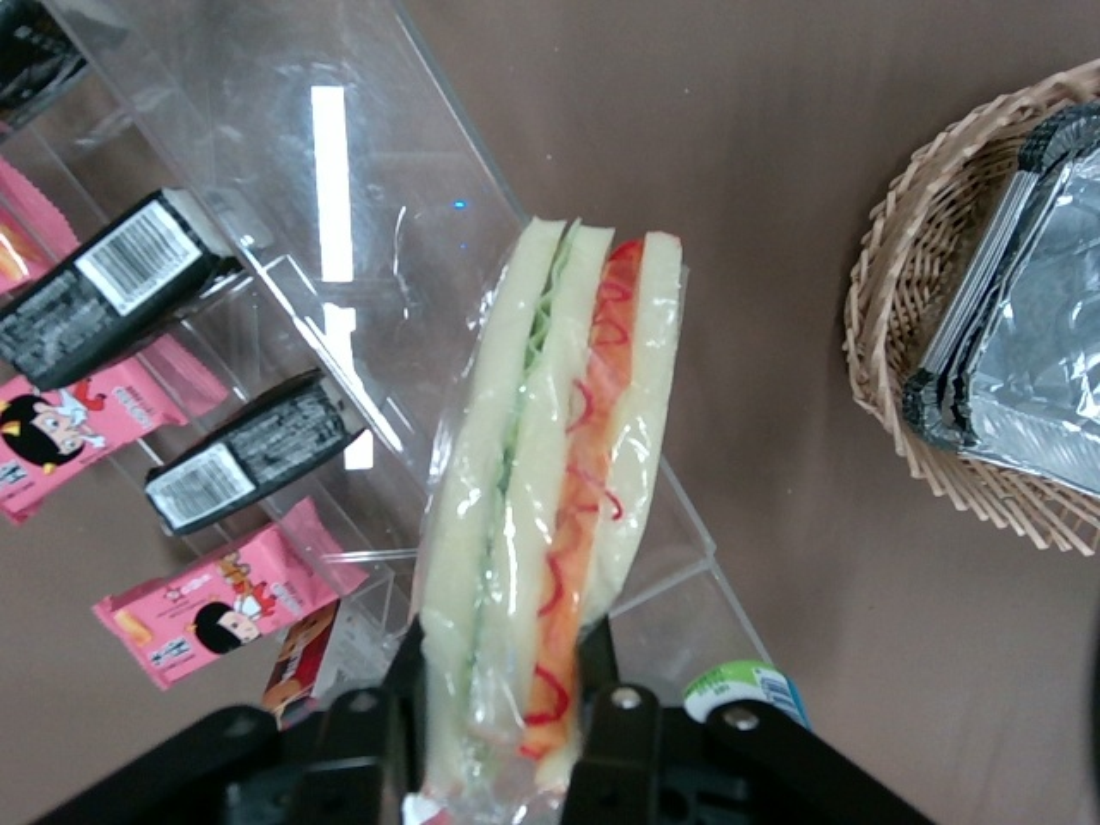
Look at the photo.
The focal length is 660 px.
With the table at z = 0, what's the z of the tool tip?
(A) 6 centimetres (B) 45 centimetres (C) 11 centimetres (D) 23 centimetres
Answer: (D)
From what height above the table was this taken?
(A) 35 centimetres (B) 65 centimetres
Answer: (A)
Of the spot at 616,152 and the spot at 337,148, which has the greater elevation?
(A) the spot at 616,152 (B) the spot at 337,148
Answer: (B)
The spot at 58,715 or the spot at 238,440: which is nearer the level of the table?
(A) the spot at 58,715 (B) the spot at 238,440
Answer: (A)
